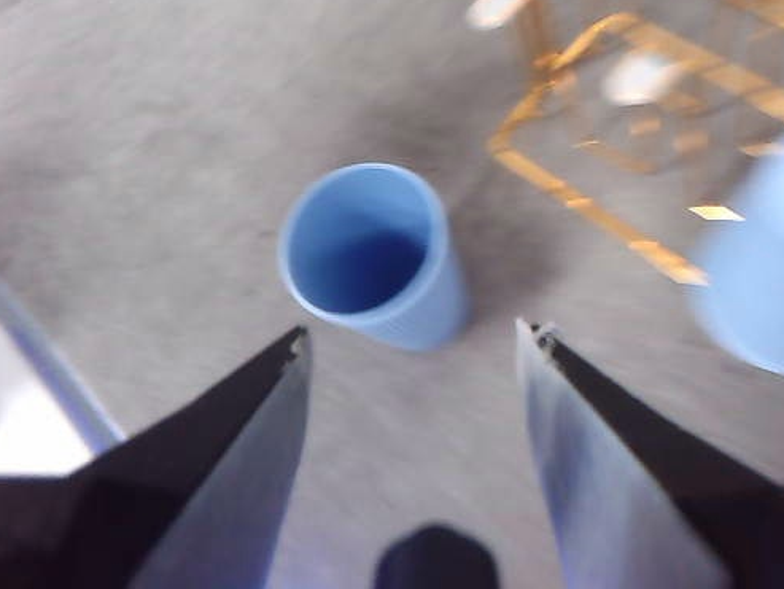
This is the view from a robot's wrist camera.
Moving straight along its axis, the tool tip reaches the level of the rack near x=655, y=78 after 0.181 meters.
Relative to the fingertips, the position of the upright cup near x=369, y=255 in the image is higher.
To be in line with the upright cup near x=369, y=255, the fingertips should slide 0.033 meters left.
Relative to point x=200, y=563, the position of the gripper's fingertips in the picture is higher.
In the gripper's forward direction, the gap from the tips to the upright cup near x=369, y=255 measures 0.262 meters.
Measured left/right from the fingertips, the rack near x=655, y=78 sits 0.095 meters right.
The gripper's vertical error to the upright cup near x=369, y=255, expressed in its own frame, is 0.106 meters down.
